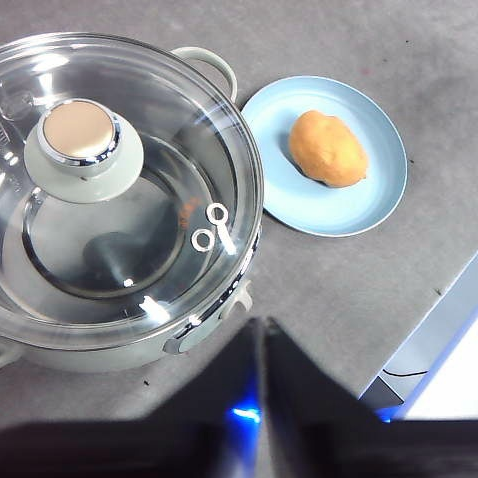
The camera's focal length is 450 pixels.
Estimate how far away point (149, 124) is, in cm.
40.0
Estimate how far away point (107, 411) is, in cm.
39.3
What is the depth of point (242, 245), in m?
0.329
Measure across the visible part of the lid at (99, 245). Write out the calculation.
Real size: about 25.7 cm
Opposite edges: (99, 34), (99, 371)
Size in pixels = 371 - 34 = 337 px
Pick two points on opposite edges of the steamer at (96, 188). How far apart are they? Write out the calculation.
Real size: about 25.9 cm
Opposite edges: (90, 33), (105, 371)
Size in pixels = sqrt((105 - 90)^2 + (371 - 33)^2) = 338 px
